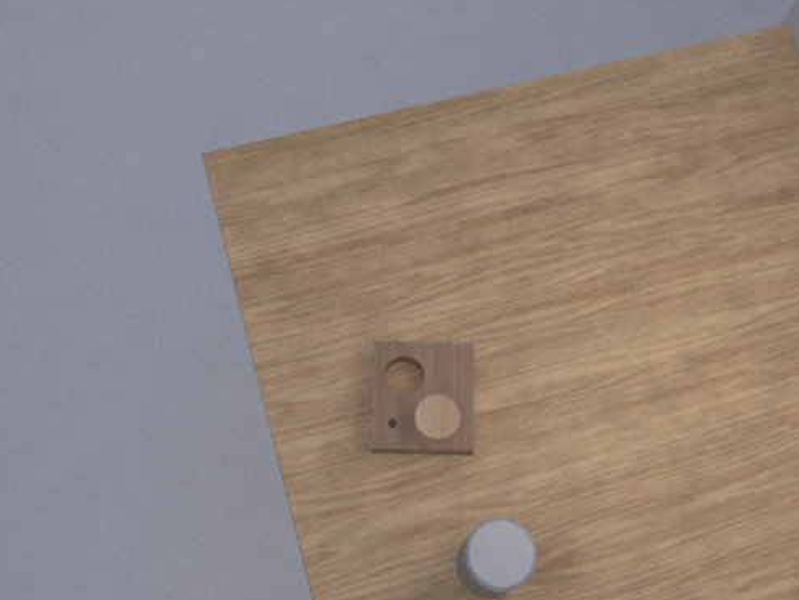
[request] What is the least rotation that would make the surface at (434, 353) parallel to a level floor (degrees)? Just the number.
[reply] 0
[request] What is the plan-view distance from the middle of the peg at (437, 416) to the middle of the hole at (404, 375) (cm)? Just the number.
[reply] 6.7
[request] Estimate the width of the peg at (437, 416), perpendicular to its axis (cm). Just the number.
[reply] 5.2
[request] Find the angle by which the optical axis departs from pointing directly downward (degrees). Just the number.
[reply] 22
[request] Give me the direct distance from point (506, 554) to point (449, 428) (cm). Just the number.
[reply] 16.9
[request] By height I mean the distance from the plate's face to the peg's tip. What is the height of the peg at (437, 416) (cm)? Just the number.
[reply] 2.2
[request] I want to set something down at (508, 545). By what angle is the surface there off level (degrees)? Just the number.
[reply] 0
